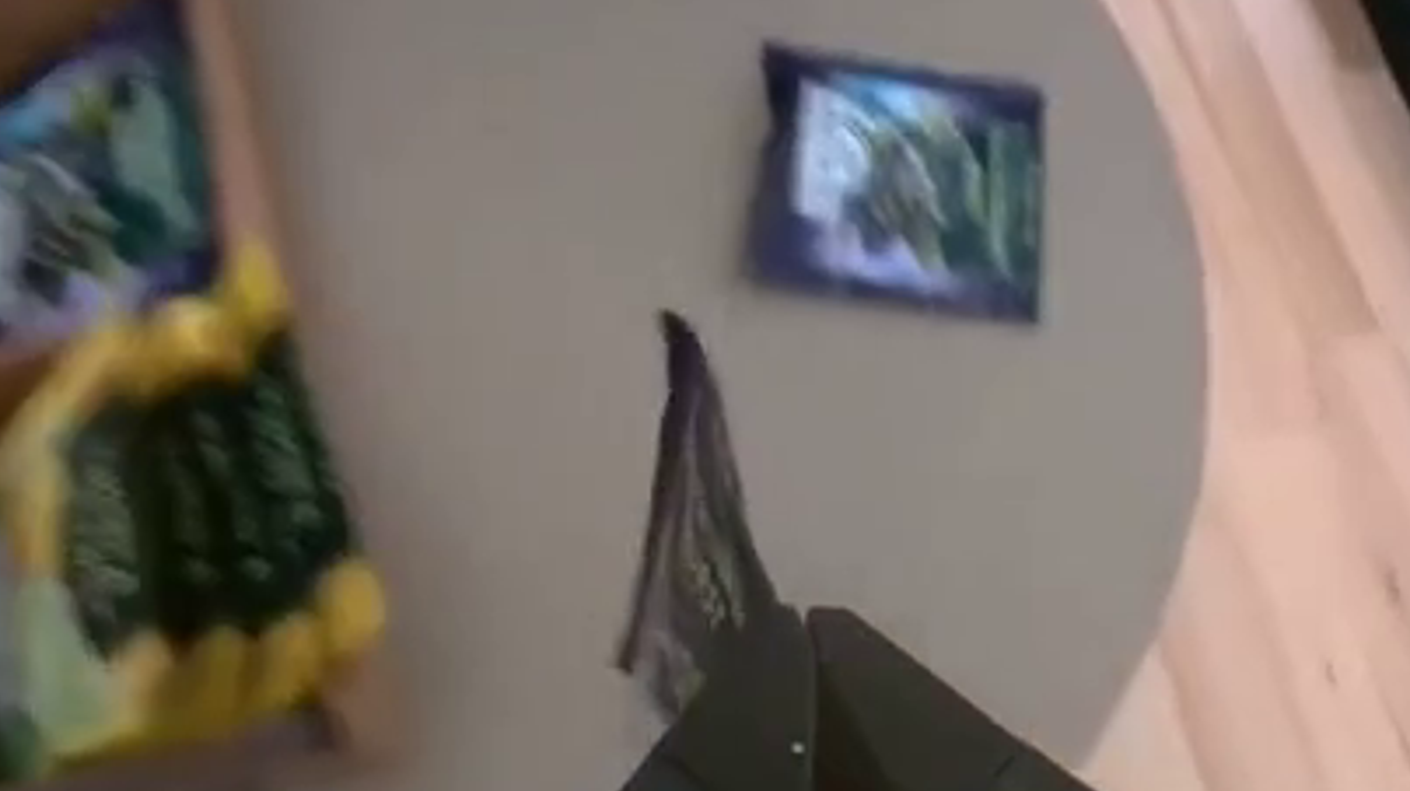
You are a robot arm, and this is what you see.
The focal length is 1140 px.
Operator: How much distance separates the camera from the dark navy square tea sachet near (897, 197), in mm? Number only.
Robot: 279
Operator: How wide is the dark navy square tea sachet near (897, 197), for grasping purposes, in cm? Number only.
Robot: 7.3
